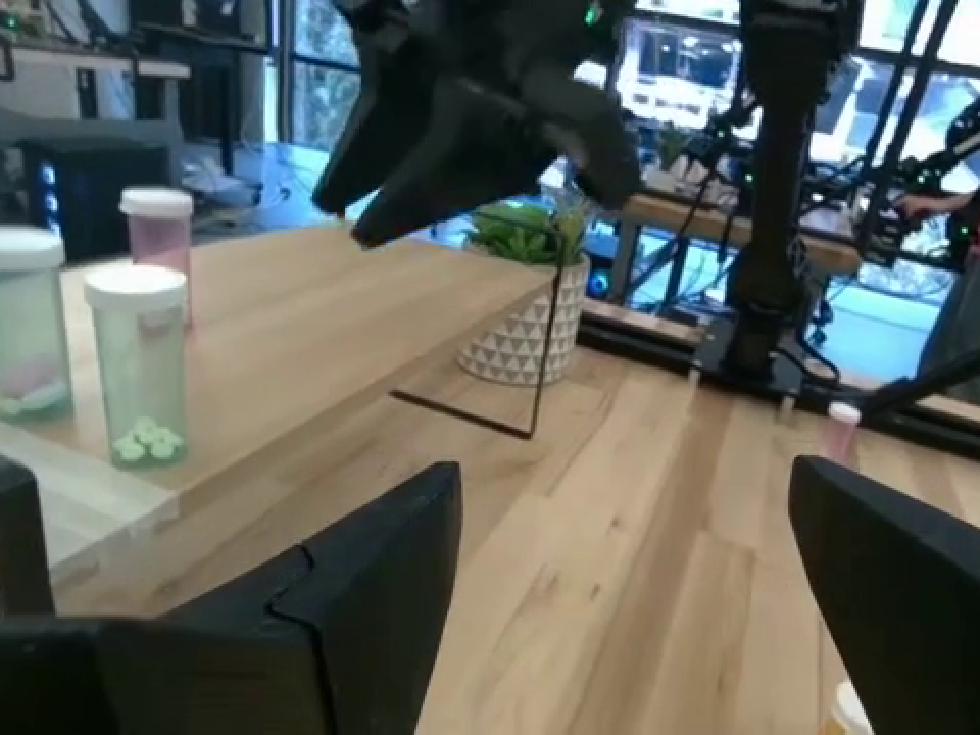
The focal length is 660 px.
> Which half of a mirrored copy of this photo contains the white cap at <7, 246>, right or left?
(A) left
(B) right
B
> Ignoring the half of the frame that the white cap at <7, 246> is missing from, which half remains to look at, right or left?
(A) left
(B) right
A
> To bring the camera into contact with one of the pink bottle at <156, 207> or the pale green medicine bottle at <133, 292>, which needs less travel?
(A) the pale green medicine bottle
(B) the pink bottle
A
